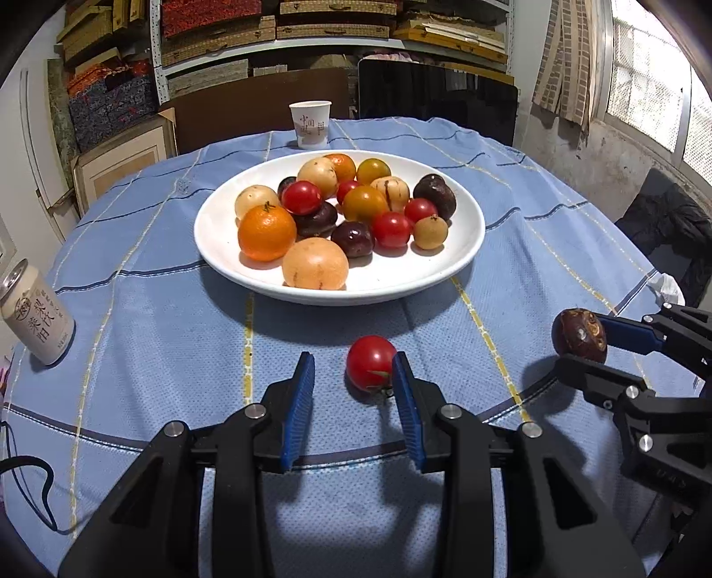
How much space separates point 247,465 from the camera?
0.178 ft

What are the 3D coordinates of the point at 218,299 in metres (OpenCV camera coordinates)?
(-0.101, 0.005, 0.191)

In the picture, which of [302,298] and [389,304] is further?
[389,304]

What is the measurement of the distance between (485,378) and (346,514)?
0.112 metres

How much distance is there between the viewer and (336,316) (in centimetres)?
18.2

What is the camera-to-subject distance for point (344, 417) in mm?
136

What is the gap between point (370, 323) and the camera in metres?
0.179

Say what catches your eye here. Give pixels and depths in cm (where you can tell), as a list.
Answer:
- white plate [465,231]: 21.5 cm
- red cherry tomato [370,368]: 13.4 cm
- drink can [36,311]
- black cable [49,478]
- paper cup [310,122]: 39.0 cm

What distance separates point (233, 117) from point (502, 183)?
117.1 cm

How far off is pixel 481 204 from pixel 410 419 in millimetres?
290

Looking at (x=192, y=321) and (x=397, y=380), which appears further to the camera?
(x=192, y=321)

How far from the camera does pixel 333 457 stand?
0.121 metres

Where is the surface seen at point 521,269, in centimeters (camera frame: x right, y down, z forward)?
(15.2, -2.1, 21.2)

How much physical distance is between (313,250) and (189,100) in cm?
128.4

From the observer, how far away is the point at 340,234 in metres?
0.194

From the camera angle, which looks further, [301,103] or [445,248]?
[301,103]

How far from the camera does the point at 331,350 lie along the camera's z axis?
0.165 metres

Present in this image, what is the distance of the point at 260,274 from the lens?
19.2 cm
